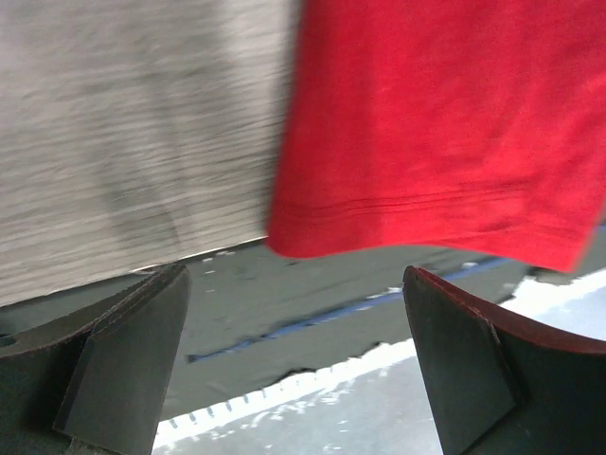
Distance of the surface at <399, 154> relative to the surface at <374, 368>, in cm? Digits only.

15.3

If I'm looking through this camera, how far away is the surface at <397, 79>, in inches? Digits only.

5.7

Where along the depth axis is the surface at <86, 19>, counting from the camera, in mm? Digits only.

108

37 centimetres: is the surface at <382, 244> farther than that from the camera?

No.

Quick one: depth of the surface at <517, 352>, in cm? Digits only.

7.3

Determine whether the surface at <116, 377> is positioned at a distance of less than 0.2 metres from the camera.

Yes.

